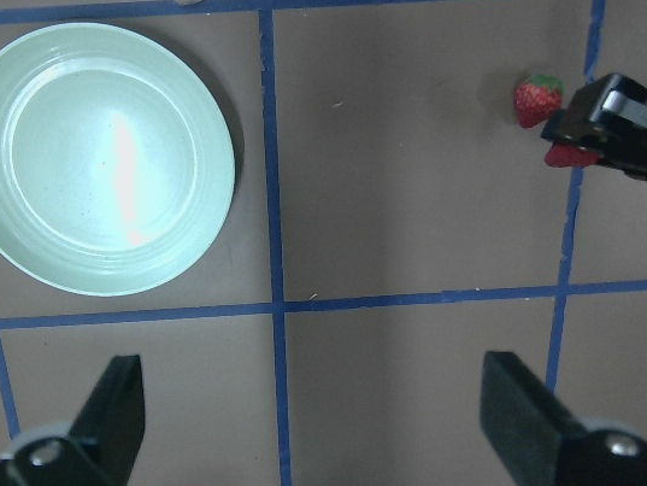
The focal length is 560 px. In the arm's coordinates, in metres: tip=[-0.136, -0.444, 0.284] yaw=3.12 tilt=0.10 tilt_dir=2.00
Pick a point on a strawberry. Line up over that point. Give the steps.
Strawberry: at (539, 95)
Spot straight below the gripper: (277, 169)
Error right in the picture: about 0.183 m
Error up in the picture: about 0.054 m
Picture right, in the arm's axes = (cos(yaw), sin(yaw)) = (cos(3.12), sin(3.12)) = (-1.000, 0.022)
Picture up, in the arm's axes = (-sin(yaw), cos(yaw)) = (-0.022, -1.000)
Move = error right * picture right + error up * picture up = 0.183 * (-1.000, 0.022) + 0.054 * (-0.022, -1.000) = (-0.184, -0.050) m
New position = tip + move = (-0.136, -0.444) + (-0.184, -0.050) = (-0.320, -0.494) m
Length of the move = sqrt((-0.184)^2 + (-0.050)^2) = 0.191 m
Lined up to begin with (within 0.02 m)? 0.191 >= 0.02, so no
